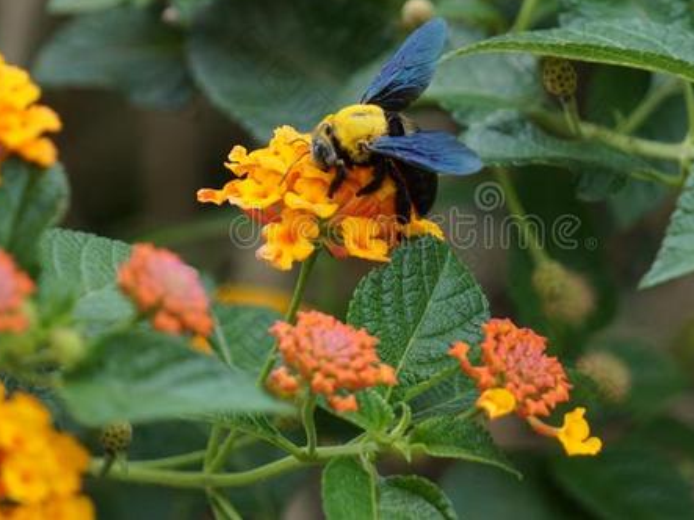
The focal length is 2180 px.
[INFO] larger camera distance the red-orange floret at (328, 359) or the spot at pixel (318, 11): the spot at pixel (318, 11)
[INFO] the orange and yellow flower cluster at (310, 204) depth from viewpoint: 31 cm
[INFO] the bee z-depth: 33 cm
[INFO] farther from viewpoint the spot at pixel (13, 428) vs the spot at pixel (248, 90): the spot at pixel (248, 90)
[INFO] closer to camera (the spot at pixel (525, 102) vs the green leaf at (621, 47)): the green leaf at (621, 47)
